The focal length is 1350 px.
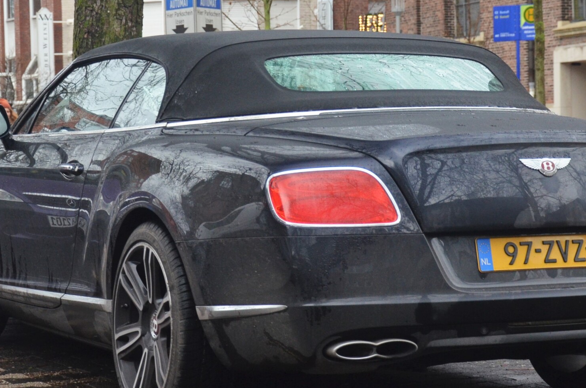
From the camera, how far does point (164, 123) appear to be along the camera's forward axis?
5293 mm

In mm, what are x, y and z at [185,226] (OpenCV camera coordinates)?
(-367, 111, 4628)

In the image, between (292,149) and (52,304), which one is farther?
(52,304)

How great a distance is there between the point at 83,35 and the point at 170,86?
18.3ft

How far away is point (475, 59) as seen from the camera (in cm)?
587

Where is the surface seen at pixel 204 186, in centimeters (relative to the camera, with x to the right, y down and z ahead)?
(-30, -3, 459)

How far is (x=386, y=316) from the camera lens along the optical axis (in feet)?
13.9

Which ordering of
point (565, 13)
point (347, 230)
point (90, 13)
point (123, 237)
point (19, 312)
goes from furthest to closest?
point (565, 13)
point (90, 13)
point (19, 312)
point (123, 237)
point (347, 230)

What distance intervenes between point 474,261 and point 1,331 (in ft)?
12.5

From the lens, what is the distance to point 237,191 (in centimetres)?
442

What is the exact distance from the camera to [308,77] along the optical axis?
5357mm

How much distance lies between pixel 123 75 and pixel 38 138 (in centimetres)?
71

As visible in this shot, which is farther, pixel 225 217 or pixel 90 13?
pixel 90 13

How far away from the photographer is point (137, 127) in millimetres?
5465

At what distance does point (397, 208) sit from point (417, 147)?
221mm

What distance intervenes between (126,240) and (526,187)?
1609 millimetres

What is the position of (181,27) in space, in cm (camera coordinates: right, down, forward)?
(-131, -196, 1586)

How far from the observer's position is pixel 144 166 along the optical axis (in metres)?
5.03

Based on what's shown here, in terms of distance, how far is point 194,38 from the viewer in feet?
18.6

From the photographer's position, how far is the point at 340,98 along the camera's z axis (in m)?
5.23

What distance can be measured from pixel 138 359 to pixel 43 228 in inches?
43.1

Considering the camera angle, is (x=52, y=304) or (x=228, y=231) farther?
(x=52, y=304)

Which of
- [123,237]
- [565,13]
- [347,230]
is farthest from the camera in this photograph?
[565,13]
